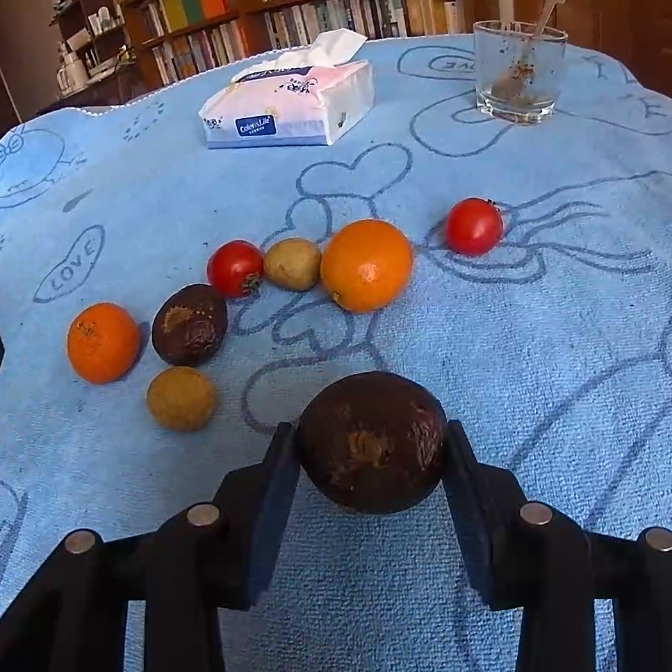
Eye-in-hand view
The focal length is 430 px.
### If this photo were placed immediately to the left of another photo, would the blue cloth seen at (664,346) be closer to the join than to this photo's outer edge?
yes

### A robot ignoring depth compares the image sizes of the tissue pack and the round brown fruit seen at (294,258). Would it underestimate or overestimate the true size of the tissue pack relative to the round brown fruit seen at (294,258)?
underestimate

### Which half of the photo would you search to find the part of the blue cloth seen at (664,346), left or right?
right

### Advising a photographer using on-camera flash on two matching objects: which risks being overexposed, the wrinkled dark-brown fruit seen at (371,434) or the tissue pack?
the wrinkled dark-brown fruit

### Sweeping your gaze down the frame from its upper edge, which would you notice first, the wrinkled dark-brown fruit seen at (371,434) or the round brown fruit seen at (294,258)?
the round brown fruit

